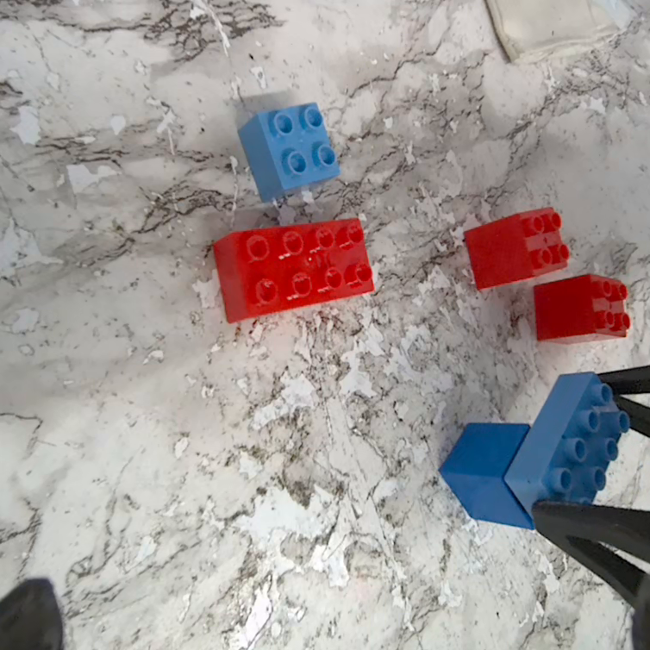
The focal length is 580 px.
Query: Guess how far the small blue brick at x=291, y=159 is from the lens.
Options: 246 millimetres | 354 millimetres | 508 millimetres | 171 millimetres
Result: 246 millimetres
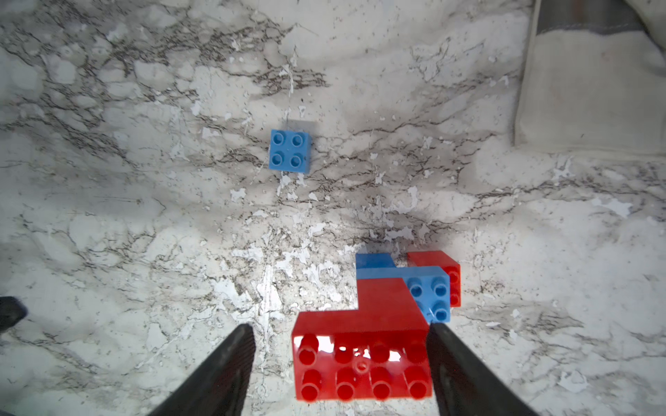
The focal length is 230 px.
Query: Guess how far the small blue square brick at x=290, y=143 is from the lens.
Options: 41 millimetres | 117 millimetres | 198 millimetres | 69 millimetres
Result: 198 millimetres
